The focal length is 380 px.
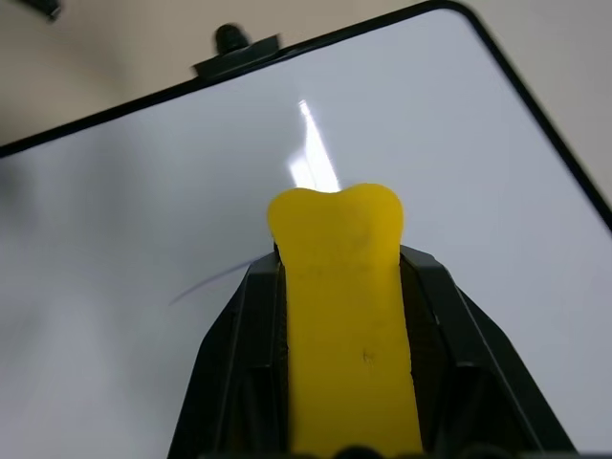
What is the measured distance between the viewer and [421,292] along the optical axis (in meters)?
0.076

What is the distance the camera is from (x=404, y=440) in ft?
0.246

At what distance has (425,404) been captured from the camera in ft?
0.232

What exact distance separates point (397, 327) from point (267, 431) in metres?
0.035

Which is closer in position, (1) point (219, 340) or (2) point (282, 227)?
(1) point (219, 340)

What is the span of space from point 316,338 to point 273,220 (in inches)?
1.22

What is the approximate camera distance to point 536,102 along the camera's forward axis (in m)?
0.127

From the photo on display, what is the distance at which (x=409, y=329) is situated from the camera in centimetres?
8.0

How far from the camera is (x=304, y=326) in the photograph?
0.082m

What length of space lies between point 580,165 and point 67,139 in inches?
6.80

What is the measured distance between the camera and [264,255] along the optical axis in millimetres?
107

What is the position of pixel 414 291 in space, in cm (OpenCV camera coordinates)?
(2.4, 1.3, 7.9)

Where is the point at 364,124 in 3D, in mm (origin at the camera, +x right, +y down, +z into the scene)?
(22, -36, 128)

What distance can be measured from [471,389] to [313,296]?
0.036 meters

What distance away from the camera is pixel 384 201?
96 mm

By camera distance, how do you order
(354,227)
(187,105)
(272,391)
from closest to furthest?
(272,391), (354,227), (187,105)

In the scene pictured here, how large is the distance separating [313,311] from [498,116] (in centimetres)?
9.6

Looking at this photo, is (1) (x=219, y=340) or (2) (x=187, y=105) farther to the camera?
(2) (x=187, y=105)

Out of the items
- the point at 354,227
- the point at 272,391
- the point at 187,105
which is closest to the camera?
the point at 272,391

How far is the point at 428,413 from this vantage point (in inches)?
2.72

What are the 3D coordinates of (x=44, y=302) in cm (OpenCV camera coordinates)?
(-7.9, 2.3, 11.4)

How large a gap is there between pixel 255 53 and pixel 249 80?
12mm

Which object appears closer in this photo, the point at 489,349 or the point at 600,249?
the point at 489,349
